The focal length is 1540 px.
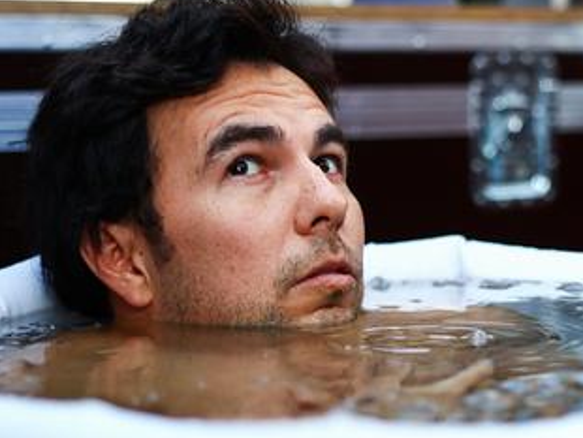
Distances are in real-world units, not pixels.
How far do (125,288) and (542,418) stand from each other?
92cm

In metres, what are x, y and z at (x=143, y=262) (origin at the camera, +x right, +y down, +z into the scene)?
(-0.21, 0.06, 2.22)

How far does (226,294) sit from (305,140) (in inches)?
9.5

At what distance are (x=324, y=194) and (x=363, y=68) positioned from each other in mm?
1298

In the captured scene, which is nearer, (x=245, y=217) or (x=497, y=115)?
(x=245, y=217)

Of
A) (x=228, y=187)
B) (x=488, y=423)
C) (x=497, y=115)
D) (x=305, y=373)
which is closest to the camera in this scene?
(x=488, y=423)

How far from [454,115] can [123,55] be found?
1375 mm

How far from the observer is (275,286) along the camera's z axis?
6.77ft

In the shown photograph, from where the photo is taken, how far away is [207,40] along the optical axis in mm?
2188

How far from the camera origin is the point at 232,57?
221 cm

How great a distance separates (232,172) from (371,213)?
1265 millimetres

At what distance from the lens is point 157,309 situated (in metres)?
2.21

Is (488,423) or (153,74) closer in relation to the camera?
(488,423)

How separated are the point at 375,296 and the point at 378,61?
37.4 inches

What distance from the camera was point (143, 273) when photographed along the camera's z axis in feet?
7.29

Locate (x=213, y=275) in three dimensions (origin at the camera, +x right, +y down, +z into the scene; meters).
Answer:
(-0.11, 0.08, 2.10)

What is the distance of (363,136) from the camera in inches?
131

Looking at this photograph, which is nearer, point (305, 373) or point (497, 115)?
point (305, 373)

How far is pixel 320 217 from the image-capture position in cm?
207

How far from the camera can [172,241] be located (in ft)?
7.02

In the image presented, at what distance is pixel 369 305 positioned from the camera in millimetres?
2403

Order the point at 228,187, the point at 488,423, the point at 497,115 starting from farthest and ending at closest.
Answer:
the point at 497,115 → the point at 228,187 → the point at 488,423

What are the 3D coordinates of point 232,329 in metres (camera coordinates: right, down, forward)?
(-0.08, 0.15, 2.09)
